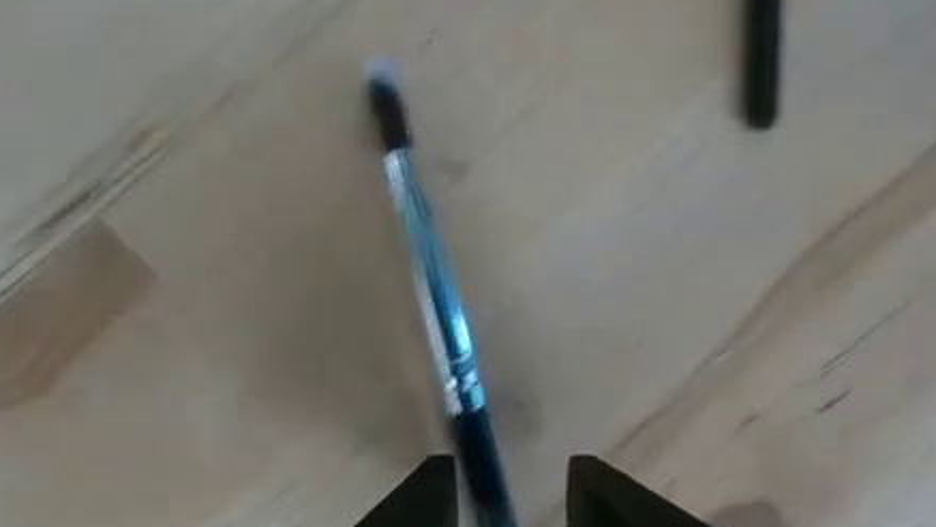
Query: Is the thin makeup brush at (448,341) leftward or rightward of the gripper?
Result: From what I can see, left.
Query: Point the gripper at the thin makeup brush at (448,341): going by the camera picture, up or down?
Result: Up from the camera's view.
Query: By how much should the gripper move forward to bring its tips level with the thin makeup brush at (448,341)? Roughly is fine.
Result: Around 1 centimetre to go.
